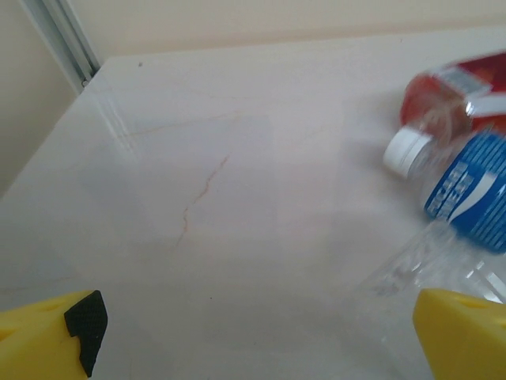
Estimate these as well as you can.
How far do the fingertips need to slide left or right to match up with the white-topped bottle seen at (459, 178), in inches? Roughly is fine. Right by 4 in.
